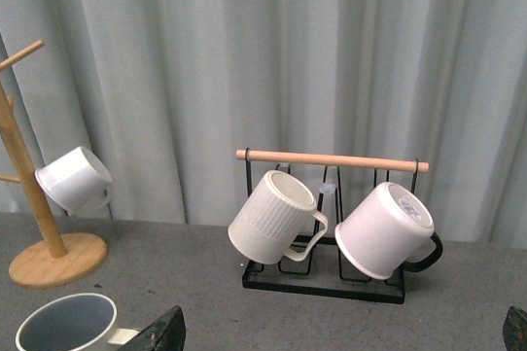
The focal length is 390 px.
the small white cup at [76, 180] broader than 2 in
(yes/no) Yes.
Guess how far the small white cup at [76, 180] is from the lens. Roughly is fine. ~52 cm.
